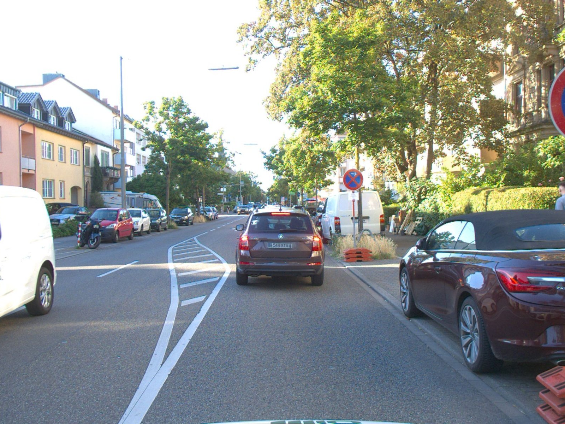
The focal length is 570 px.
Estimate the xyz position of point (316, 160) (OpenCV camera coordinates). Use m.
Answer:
(2.16, -3.12, 36.65)

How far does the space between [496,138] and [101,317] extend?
2228 cm

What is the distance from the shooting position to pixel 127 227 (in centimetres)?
2744

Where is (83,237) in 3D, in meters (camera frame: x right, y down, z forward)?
(-7.96, 0.99, 22.89)

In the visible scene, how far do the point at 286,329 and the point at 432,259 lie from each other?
1970 mm

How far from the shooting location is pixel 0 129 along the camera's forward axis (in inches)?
1548

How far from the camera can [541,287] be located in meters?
4.66

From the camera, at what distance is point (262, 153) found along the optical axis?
68303mm

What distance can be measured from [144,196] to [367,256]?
4521cm

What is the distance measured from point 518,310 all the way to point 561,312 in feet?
1.04

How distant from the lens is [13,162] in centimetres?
4100

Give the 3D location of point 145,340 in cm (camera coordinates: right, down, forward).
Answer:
(-157, 140, 654)

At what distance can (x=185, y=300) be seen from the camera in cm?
926

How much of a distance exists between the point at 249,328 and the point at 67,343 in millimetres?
2156

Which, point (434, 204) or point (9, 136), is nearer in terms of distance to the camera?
point (434, 204)

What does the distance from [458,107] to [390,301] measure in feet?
59.4

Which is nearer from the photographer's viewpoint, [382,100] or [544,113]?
[382,100]

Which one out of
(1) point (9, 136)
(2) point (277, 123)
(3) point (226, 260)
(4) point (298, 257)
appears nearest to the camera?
(4) point (298, 257)

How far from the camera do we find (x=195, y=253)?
18.5 meters

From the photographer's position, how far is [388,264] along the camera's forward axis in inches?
575

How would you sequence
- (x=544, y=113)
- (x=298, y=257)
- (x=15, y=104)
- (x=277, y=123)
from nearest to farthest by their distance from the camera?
(x=298, y=257)
(x=277, y=123)
(x=544, y=113)
(x=15, y=104)

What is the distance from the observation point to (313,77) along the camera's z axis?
16659 mm

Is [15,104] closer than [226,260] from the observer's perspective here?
No
